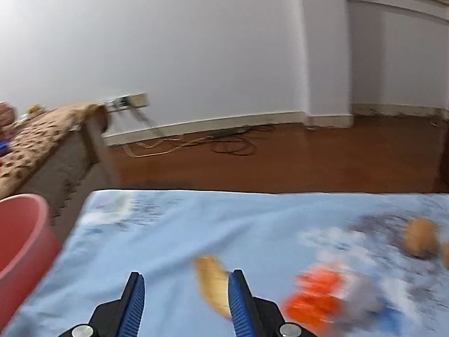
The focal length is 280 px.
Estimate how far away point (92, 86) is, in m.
1.63
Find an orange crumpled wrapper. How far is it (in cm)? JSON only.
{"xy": [316, 296], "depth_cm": 17.1}
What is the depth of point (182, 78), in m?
1.56
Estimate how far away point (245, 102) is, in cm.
161.7
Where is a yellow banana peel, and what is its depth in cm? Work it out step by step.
Location: (211, 280)
Endpoints: (208, 255), (217, 314)
Apparent span = sqrt((217 - 208)^2 + (314 - 255)^2) = 60 px
True span: about 5.1 cm
Depth = focal length * true span / apparent span = 280 * 5.1 / 60 = 23.8 cm
